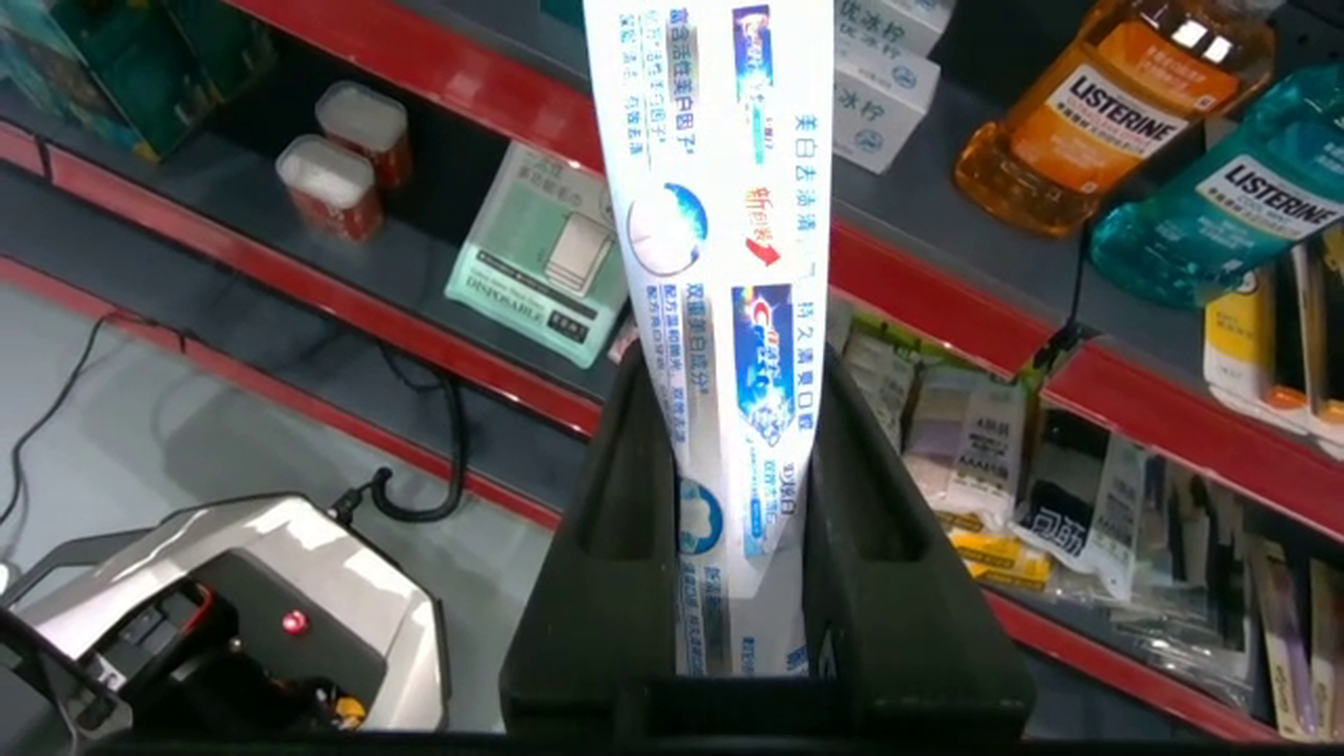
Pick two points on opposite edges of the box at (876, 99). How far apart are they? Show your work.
True size ≈ 5.5 cm
Edge pixels: (860, 164), (887, 56)
Size in the image = √((887 - 860)² + (164 - 56)²) = 111 px
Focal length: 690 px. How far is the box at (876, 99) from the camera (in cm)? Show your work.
Depth = focal length × true size / size in the image = 690 × 5.5 / 111 = 34.2 cm
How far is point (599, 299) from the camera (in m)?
0.725
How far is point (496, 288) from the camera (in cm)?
73.6
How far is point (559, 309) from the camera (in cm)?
73.2
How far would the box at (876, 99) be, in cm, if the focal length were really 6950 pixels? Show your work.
Depth = focal length × true size / size in the image = 6950 × 5.5 / 111 = 344.4 cm
